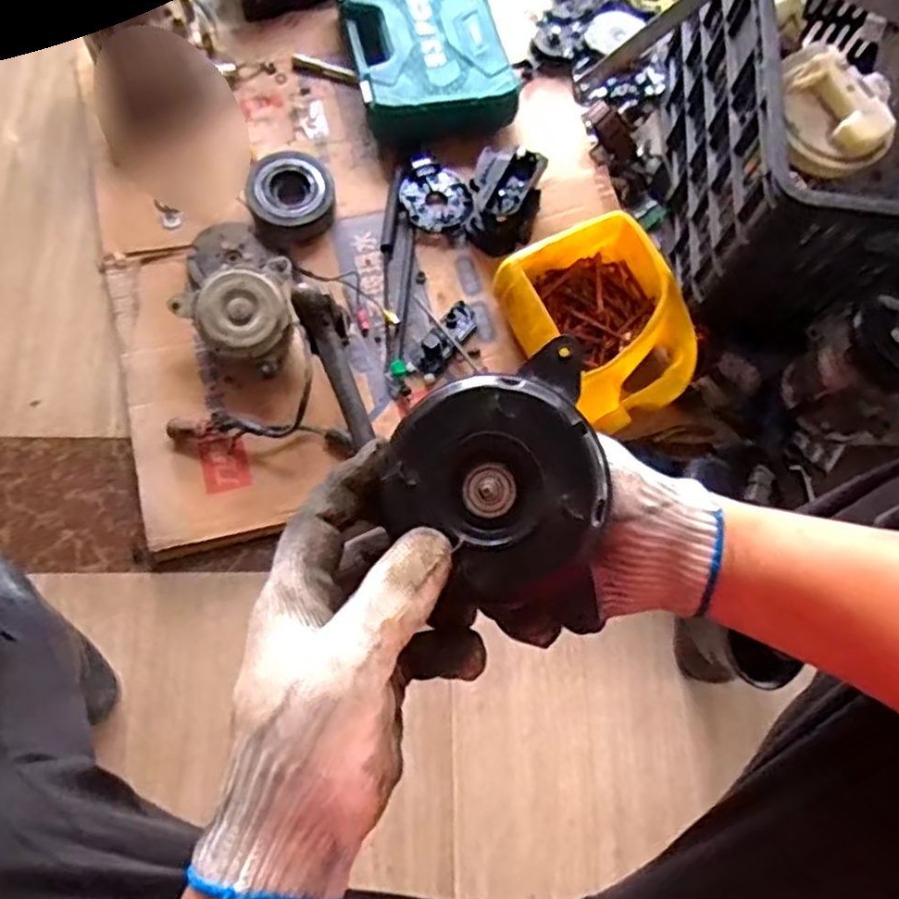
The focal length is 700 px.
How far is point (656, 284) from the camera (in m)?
0.749
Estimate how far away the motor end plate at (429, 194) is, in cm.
88.6
